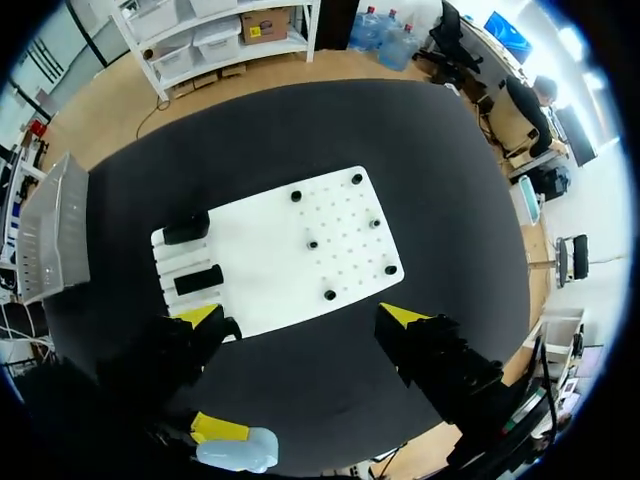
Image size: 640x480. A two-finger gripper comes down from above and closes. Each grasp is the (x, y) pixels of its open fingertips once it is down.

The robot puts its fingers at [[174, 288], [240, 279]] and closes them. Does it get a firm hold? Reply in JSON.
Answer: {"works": true}

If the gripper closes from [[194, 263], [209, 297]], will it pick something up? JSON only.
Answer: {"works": true}

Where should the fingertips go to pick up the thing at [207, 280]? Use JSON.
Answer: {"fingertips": [[199, 261], [209, 297]]}

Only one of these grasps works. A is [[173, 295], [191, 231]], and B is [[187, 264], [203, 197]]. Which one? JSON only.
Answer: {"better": "B", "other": "finger_hits_object"}

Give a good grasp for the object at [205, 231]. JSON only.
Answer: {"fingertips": [[189, 212], [195, 249]]}

